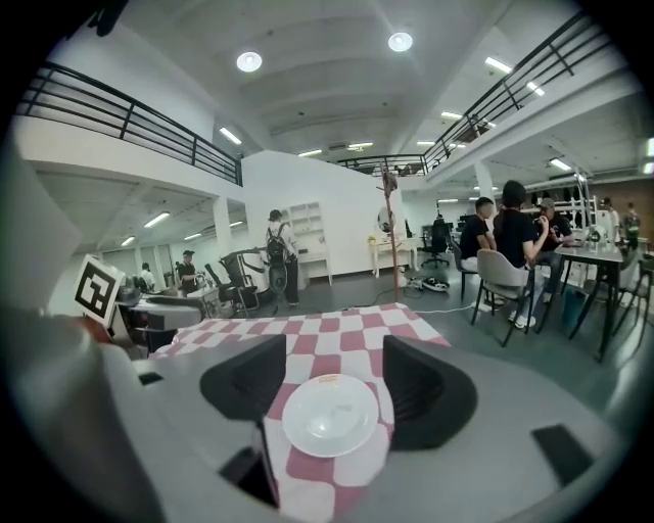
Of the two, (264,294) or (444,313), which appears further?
(264,294)

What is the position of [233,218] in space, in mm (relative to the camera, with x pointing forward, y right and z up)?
(5031, -3708, 1598)

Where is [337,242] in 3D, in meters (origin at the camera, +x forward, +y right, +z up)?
(3.665, 0.103, 0.443)

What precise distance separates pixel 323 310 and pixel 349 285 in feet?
3.532

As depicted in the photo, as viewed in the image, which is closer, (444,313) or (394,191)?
(444,313)

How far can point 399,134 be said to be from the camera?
5.820 metres

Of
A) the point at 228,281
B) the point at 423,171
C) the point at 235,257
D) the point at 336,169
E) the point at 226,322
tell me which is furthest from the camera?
the point at 423,171

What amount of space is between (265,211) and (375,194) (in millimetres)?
2796

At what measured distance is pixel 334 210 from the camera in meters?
3.566

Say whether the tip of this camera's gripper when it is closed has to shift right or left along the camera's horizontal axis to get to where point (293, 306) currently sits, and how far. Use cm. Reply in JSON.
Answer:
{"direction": "left", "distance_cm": 65.5}

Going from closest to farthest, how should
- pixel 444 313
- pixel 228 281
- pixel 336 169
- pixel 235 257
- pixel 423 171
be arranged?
pixel 444 313 → pixel 228 281 → pixel 235 257 → pixel 336 169 → pixel 423 171

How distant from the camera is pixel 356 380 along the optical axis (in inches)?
9.75

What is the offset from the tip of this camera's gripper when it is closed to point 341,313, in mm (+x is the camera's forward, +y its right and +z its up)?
(442, 38, -138)

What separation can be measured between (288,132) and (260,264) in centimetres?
619.1

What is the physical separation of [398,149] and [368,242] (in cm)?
668.5

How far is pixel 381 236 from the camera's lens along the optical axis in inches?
141.64

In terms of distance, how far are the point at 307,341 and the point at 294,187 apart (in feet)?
12.506

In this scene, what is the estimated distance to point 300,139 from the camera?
6.042m

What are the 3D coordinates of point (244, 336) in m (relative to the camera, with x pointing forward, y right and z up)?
(0.453, -0.303, -0.258)

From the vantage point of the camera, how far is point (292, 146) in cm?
648.6

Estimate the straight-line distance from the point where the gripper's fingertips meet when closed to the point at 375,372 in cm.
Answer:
25.1

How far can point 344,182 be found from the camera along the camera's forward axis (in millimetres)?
3483

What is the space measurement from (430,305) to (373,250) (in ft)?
6.011

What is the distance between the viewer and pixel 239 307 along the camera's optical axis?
2.555 meters

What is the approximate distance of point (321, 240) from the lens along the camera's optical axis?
3.665 m

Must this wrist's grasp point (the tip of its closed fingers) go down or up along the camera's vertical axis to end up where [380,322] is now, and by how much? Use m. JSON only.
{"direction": "down", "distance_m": 0.135}
